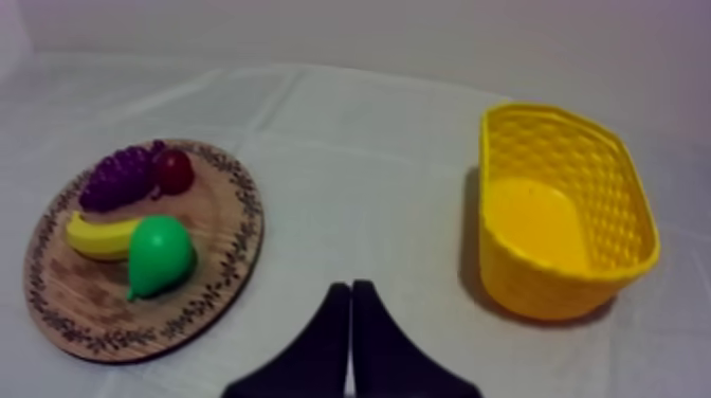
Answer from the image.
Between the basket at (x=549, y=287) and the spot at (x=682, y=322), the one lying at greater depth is the spot at (x=682, y=322).
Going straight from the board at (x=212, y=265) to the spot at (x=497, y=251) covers 26.5 centimeters.
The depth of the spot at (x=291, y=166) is 48.5 centimeters.
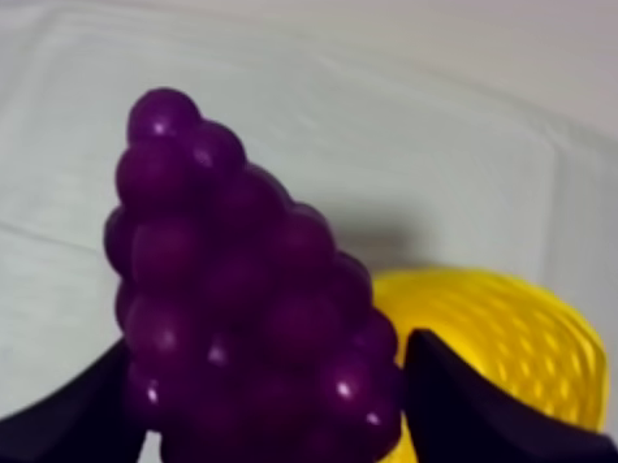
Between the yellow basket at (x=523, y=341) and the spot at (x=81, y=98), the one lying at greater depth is the spot at (x=81, y=98).
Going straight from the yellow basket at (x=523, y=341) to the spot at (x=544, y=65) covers 20.7 centimeters.
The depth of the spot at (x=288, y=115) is 34.9 centimeters.
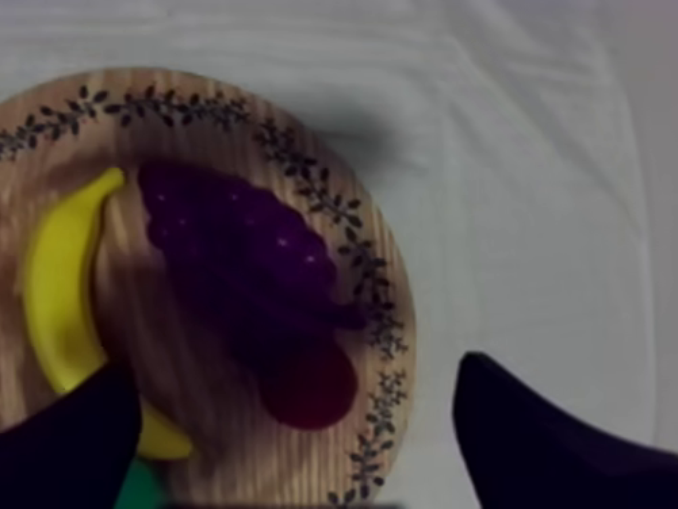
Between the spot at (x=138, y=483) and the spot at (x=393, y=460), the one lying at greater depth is the spot at (x=393, y=460).
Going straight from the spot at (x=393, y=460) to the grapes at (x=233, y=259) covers 14.7 centimeters.
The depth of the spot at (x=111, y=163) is 24.7 centimeters.
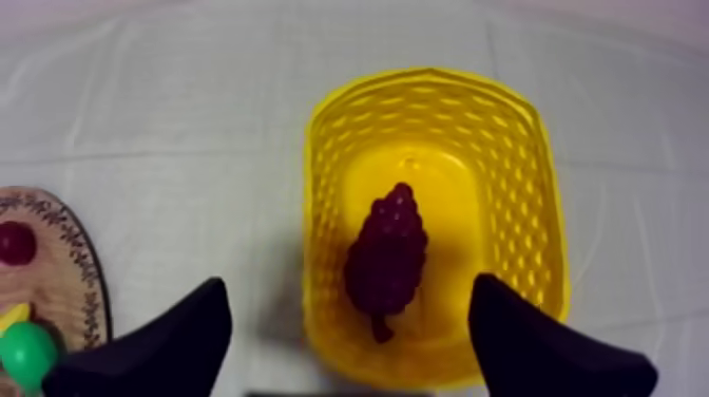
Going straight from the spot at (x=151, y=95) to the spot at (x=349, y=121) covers 23.0 centimeters.
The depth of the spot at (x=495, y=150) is 33.1 centimeters.
